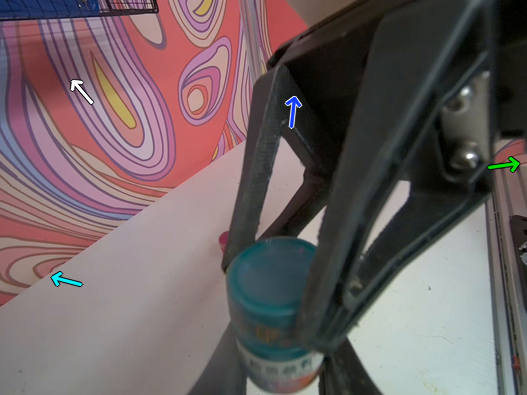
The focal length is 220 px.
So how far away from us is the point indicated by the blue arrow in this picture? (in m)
About 0.09 m.
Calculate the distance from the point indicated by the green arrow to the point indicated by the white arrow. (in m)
About 1.01 m.
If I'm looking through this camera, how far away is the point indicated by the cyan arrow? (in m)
About 0.47 m.
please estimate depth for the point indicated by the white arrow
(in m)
About 0.45 m.
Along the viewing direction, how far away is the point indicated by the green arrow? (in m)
About 0.50 m.
